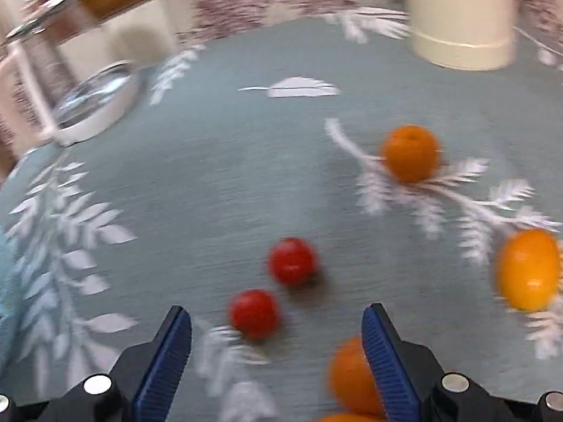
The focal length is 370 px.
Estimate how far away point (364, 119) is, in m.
0.294
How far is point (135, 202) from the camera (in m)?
0.311
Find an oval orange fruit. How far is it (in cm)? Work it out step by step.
Pixel: (410, 148)
Endpoints: (394, 129), (429, 177)
Size in the image = sqrt((429 - 394)^2 + (177 - 129)^2) = 59 px
Real size: about 3.9 cm
Depth = focal length * real size / size in the image = 370 * 3.9 / 59 = 24.5 cm
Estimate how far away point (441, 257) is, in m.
0.197
